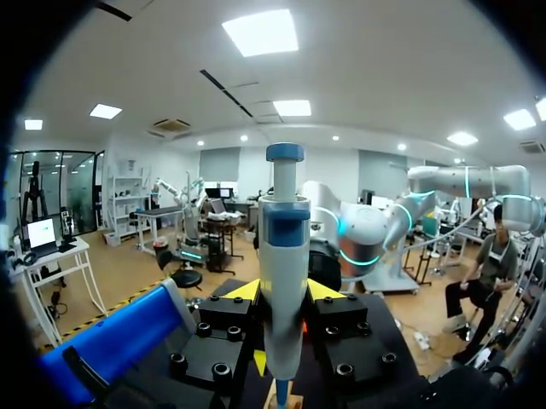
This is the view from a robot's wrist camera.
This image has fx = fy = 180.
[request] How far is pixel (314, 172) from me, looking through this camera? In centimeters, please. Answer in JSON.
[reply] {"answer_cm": 513.2}
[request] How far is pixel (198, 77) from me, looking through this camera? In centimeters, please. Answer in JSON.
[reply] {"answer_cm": 165.2}
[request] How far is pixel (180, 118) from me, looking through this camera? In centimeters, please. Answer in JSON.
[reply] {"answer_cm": 288.2}
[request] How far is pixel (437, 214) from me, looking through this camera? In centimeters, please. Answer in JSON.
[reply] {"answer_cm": 296.7}
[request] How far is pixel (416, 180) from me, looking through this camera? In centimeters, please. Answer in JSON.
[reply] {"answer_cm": 49.1}
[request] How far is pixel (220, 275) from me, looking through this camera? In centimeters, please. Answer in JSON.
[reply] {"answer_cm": 226.1}
